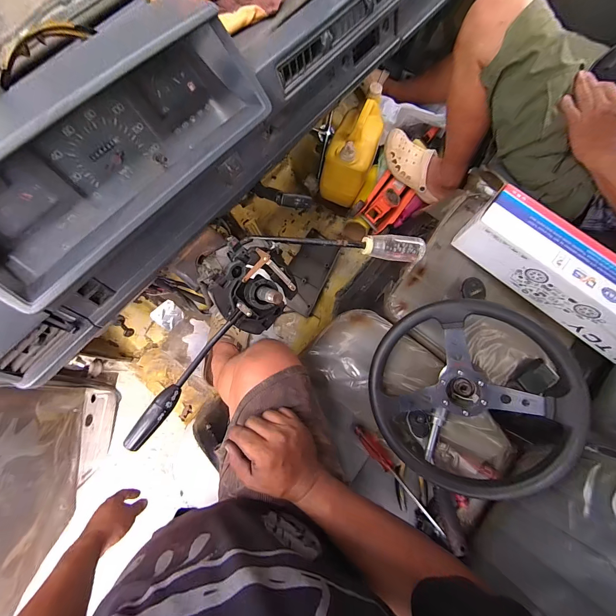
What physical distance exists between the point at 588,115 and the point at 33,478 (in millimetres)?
1351

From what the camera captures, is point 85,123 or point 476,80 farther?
point 476,80

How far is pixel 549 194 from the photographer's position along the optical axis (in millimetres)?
669

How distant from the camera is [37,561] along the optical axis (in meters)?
0.640

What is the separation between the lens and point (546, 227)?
517 mm

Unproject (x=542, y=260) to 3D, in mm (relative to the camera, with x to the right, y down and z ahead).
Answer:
(404, -82, 509)

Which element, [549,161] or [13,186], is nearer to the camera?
[13,186]

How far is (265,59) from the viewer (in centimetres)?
38.9

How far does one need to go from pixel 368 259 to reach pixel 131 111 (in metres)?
0.773

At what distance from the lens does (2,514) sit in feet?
1.890

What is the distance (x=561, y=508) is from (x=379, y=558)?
317 millimetres

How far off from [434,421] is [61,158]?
0.721 m

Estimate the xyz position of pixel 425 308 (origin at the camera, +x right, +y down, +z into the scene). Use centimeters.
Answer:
(21.7, 0.2, 54.4)

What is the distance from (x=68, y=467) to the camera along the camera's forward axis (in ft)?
2.395

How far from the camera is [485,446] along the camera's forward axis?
0.581 meters

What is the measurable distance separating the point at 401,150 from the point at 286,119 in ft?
1.698

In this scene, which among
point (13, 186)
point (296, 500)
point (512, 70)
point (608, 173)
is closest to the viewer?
point (13, 186)

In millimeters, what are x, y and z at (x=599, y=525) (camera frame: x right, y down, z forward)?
(413, 308, 419)

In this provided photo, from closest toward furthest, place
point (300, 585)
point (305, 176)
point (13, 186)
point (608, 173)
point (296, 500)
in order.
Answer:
point (300, 585)
point (13, 186)
point (296, 500)
point (608, 173)
point (305, 176)

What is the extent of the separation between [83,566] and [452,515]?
2.068ft

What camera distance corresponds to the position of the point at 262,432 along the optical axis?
0.401 meters

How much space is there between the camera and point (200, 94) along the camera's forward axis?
1.342ft
